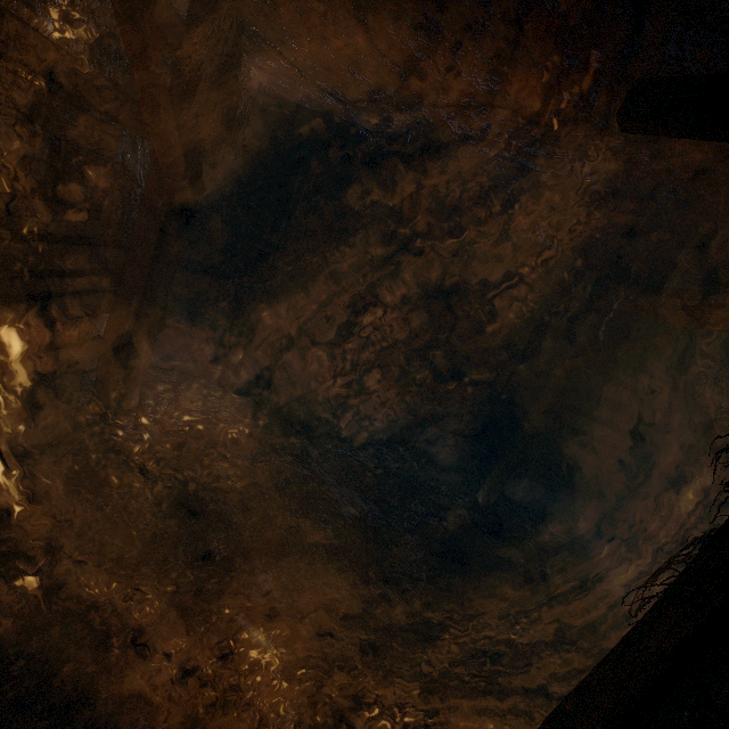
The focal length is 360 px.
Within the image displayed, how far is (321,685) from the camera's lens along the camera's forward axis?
2.73 metres

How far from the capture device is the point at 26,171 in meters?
2.86

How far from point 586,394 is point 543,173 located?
4.00m

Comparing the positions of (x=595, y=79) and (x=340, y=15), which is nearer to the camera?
(x=595, y=79)

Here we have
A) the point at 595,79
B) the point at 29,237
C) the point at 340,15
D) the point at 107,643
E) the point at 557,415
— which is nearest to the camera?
the point at 595,79

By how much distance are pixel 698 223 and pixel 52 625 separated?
20.5 feet

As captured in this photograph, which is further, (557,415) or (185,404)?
(557,415)

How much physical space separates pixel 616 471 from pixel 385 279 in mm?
5212

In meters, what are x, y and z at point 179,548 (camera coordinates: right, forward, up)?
(-1.58, 3.11, -1.57)

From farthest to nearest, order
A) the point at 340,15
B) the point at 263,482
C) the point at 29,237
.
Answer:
the point at 263,482, the point at 29,237, the point at 340,15

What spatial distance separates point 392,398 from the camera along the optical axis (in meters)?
6.48

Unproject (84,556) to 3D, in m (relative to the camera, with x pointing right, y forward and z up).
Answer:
(-2.14, 2.79, -1.47)

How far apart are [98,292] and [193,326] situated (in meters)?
2.54

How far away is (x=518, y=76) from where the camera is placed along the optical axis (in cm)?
246

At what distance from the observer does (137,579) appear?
275 cm

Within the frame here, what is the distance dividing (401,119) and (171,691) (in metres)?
5.65

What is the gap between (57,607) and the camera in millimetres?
2502

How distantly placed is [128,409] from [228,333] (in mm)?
2069

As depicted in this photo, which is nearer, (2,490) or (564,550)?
(2,490)

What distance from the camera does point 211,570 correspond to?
3016mm

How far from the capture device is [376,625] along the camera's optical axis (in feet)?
11.0

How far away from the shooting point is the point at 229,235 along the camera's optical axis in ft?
18.7

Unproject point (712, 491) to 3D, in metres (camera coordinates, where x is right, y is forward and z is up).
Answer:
(5.46, 5.71, -1.99)
